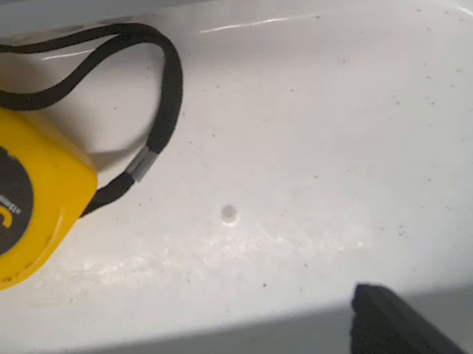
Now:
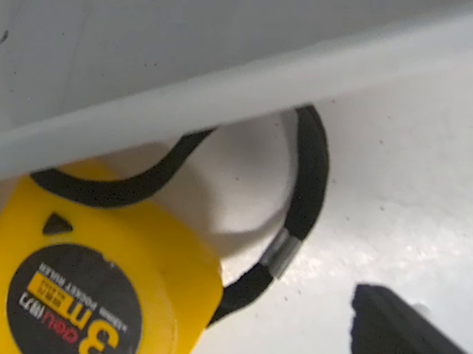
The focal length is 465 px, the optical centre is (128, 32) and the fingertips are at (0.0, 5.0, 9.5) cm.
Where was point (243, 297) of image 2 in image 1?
[111, 195]
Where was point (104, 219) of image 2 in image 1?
[12, 122]
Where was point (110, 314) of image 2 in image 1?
[7, 200]
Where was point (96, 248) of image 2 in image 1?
[2, 145]
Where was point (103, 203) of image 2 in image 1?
[14, 107]
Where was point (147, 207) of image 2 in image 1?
[44, 122]
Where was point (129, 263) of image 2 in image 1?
[29, 158]
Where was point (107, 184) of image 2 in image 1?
[17, 95]
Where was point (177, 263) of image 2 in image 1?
[67, 161]
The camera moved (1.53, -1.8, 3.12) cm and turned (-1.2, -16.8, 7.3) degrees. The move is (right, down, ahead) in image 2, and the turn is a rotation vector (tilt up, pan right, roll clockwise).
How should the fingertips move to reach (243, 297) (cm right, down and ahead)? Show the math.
Same point in image 1: (111, 195)
Lens distortion: small
With the camera's turn undone = (111, 195) rotated by (1.2, 16.8, -7.3) degrees = (271, 182)
Parallax in y = 182 - 297 = -115 px
Pixels from centre = 182 - 32 = 150 px
Depth = (focal length * move down - pixels from centre * move ahead) / parallax = (465 * (-1.8) - 150 * 3.12) / (-115) = (-837 - 468) / (-115) = -1305 / (-115) = 11.3 cm
Right of the camera ~ 2.8 cm
Down from the camera ~ 6.0 cm
From the fingertips = (right, down, depth) - fingertips = (2.8, 6.0, 11.3) - (0.0, 5.0, 9.5) = (2.8, 1.0, 1.8) cm
Would the fingertips close on that exact spot? maybe
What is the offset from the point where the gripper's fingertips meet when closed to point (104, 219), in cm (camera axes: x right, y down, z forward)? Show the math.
Same point in image 1: (12, 122)
Lens distortion: small
With the camera's turn undone = (12, 122) rotated by (1.2, 16.8, -7.3) degrees = (162, 115)
Parallax in y = 115 - 219 = -104 px
Pixels from centre = 115 - 32 = 83 px
Depth = (focal length * move down - pixels from centre * move ahead) / parallax = (465 * (-1.8) - 83 * 3.12) / (-104) = (-837 - 258.96) / (-104) = -1095.96 / (-104) = 10.5 cm
Right of the camera ~ -0.5 cm
Down from the camera ~ 4.0 cm
From the fingertips = (right, down, depth) - fingertips = (-0.5, 4.0, 10.5) - (0.0, 5.0, 9.5) = (-0.5, -1.0, 1.0) cm
Would the fingertips close on that exact spot? maybe
